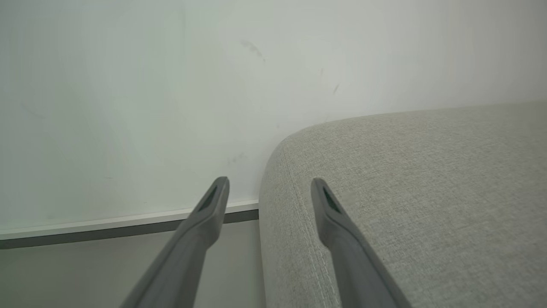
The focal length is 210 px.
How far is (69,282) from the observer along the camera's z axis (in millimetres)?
461

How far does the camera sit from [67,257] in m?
0.52

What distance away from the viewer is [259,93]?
1.341 ft

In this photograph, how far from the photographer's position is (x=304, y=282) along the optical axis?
0.15 meters

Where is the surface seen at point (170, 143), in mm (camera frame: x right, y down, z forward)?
(-214, -58, 445)

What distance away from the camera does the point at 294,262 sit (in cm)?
17.1

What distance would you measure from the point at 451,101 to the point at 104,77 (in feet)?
2.38

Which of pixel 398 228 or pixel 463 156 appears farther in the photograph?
pixel 463 156

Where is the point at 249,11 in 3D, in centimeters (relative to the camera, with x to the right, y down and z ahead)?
(-3.2, -25.8, 33.0)

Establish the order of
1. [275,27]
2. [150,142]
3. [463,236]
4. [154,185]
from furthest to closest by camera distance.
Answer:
[154,185]
[150,142]
[275,27]
[463,236]

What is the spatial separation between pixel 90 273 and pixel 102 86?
435mm

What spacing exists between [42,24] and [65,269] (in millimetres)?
529

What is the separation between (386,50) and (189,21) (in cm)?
35.9

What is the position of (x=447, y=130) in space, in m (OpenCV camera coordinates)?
(0.199, -0.045, 0.224)

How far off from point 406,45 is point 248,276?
1.917ft

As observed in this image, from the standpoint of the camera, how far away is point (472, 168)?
0.17m

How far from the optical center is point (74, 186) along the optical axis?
1.546 feet

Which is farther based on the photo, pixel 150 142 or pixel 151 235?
pixel 151 235

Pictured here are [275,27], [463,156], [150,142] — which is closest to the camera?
[463,156]

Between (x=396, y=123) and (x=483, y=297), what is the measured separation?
0.21 meters

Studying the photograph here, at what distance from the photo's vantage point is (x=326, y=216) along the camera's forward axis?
0.264 feet

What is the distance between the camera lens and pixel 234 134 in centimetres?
45.3
